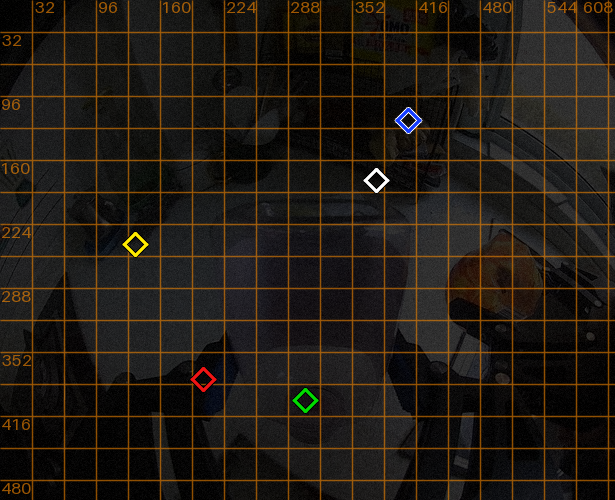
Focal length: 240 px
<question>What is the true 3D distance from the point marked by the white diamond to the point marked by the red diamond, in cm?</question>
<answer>About 40.3 cm</answer>
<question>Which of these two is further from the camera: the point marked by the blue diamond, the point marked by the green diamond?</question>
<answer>The point marked by the blue diamond</answer>
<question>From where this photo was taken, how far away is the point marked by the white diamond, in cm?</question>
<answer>About 39.4 cm</answer>
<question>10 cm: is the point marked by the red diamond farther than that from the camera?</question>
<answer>No</answer>
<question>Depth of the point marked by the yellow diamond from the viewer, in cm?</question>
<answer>About 34.8 cm</answer>
